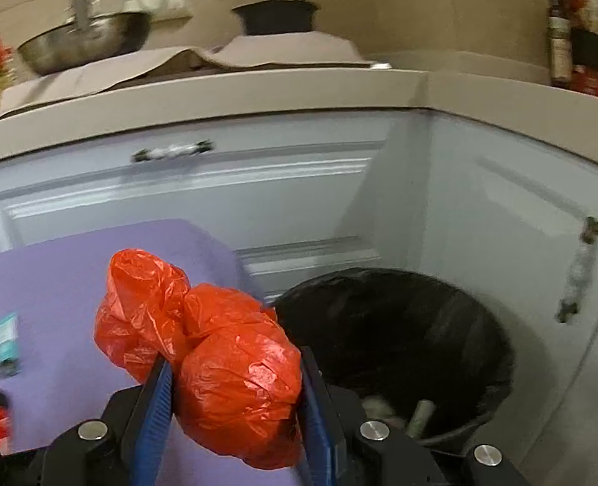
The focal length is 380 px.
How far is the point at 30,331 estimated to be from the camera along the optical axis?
254 millimetres

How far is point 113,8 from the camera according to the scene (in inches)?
31.92

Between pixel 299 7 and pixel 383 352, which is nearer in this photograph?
pixel 383 352

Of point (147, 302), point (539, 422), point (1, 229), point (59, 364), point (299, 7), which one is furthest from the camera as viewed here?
point (299, 7)

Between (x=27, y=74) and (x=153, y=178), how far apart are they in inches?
24.26

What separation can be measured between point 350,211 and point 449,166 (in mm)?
184

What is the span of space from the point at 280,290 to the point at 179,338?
1.879 feet

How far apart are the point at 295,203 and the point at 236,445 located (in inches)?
21.08

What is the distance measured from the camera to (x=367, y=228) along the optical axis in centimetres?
66.4

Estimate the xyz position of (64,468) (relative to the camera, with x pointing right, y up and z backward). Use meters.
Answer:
(-0.042, -0.042, -0.052)

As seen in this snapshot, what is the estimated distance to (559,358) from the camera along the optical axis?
14.41 inches

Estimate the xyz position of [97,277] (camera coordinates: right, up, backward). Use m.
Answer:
(-0.193, -0.033, -0.334)

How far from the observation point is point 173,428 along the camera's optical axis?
7.27 inches

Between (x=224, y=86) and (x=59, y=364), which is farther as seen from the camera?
(x=224, y=86)

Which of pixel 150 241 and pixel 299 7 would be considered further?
pixel 299 7

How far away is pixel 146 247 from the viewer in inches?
15.67

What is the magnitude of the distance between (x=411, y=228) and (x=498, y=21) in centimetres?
47.7

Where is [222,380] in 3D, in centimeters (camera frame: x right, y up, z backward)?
(-1.9, -3.5, -9.1)

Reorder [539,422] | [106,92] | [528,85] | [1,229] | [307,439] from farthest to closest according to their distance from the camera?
[1,229] → [106,92] → [539,422] → [528,85] → [307,439]

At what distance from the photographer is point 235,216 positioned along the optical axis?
598mm

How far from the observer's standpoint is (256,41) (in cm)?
65.7

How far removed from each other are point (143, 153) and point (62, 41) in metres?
0.348

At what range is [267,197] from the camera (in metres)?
0.598
